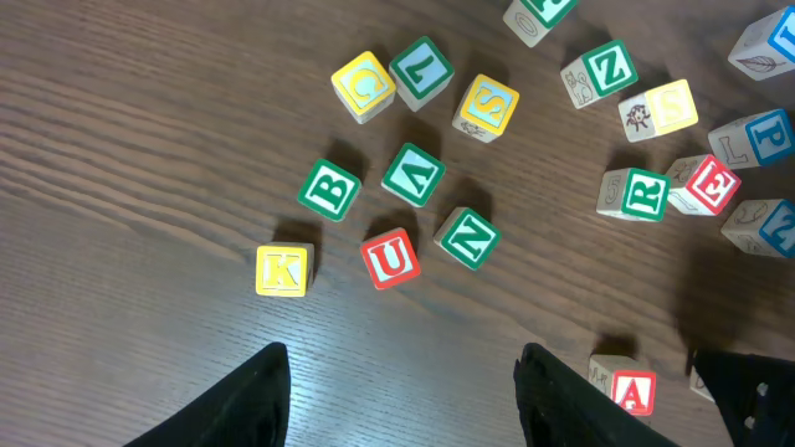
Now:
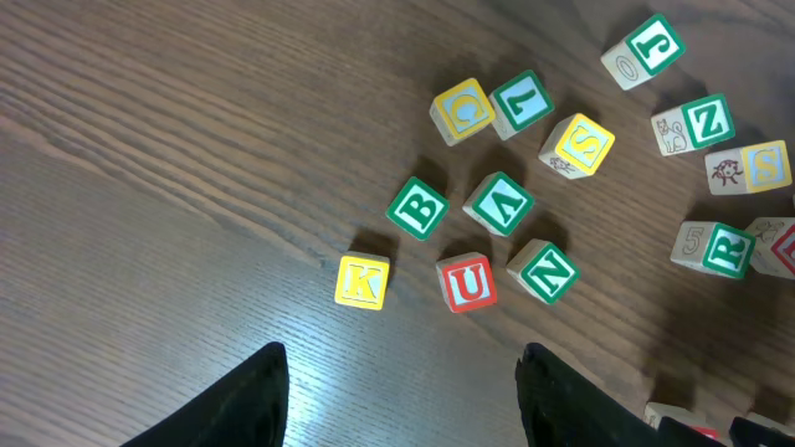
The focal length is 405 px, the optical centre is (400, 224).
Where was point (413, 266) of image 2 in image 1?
[339, 249]
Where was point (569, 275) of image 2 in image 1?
[490, 237]
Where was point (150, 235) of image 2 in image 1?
[65, 251]
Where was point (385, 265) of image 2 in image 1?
[303, 250]
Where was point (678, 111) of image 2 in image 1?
[580, 61]
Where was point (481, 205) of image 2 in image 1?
[392, 178]
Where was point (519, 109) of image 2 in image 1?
[419, 77]
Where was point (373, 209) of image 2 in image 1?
[291, 196]
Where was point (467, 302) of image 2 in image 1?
[391, 277]
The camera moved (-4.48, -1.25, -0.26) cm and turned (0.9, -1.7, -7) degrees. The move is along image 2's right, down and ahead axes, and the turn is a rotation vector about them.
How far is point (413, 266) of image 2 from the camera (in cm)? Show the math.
In image 1: (339, 249)
Lens distortion: small
Corrected for the turn = (339, 249) rotated by (-0.9, 1.7, 7) degrees = (348, 248)
Shift in x = 348 − 413 = -65 px
Pixels from centre = 348 − 400 = -52 px
Depth = (focal length × move right − pixels from centre × move ahead) ÷ shift = (405 × (-4.48) − (-52) × (-0.26)) ÷ (-65) = (-1814.4 − 13.52) ÷ (-65) = -1827.92 ÷ (-65) = 28.1 cm
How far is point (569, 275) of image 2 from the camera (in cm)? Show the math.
In image 1: (490, 237)
Lens distortion: small
Corrected for the turn = (490, 237) rotated by (-0.9, 1.7, 7) degrees = (500, 255)
Shift in x = 500 − 569 = -69 px
Pixels from centre = 500 − 400 = 100 px
Depth = (focal length × move right − pixels from centre × move ahead) ÷ shift = (405 × (-4.48) − 100 × (-0.26)) ÷ (-69) = (-1814.4 − (-26)) ÷ (-69) = -1788.4 ÷ (-69) = 25.9 cm
